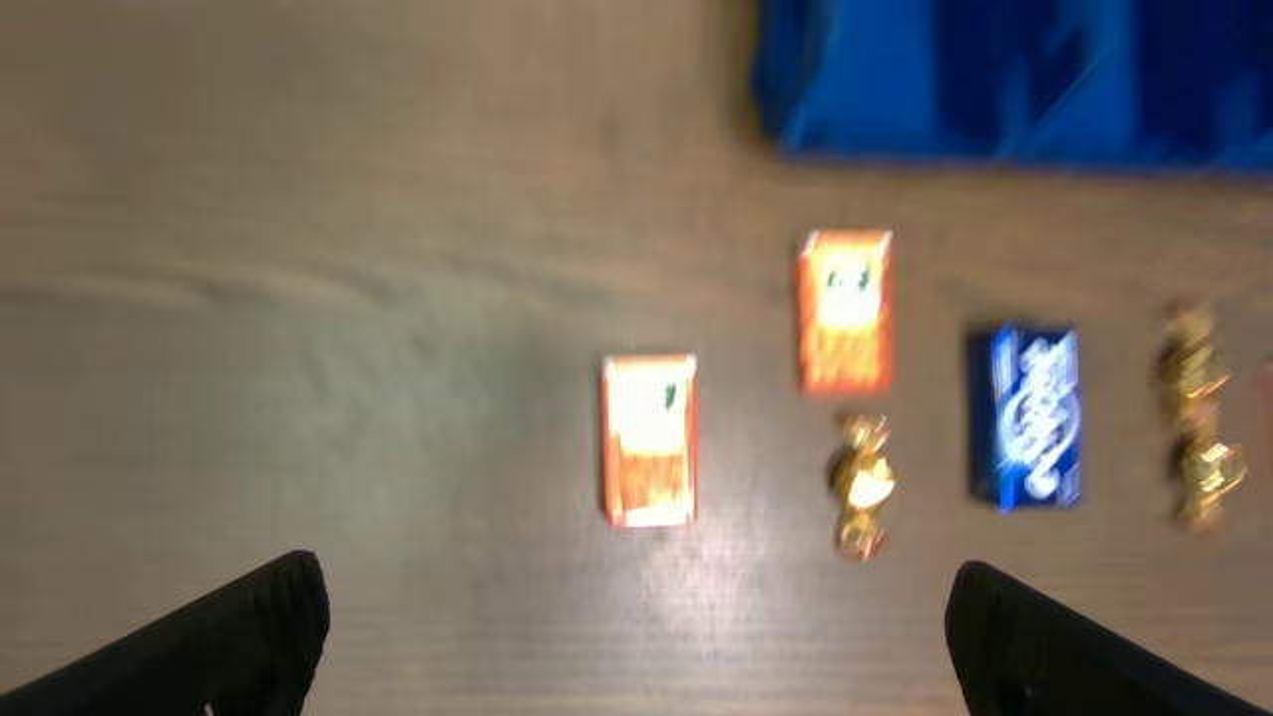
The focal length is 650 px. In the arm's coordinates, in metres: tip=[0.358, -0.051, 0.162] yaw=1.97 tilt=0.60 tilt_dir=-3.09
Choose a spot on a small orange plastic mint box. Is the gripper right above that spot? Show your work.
Small orange plastic mint box: at (846, 271)
Going straight down, the gripper lands at: (553, 481)
Gap right in the picture ≈ 0.125 m
Gap up in the picture ≈ 0.093 m
Picture right, in the arm's axes = (cos(yaw), sin(yaw)) = (cos(1.97), sin(1.97)) = (-0.389, 0.921)
Picture up, in the arm's axes = (-sin(yaw), cos(yaw)) = (-0.921, -0.389)
Move = gap right × picture right + gap up × picture up = 0.125 × (-0.389, 0.921) + 0.093 × (-0.921, -0.389) = (-0.134, 0.079) m
Target = tip + move = (0.358, -0.051) + (-0.134, 0.079) = (0.224, 0.028) m
Length of the move = √((-0.134)² + 0.079²) = 0.156 m
Lined up (within 0.02 m)? 0.156 ≥ 0.02, so no
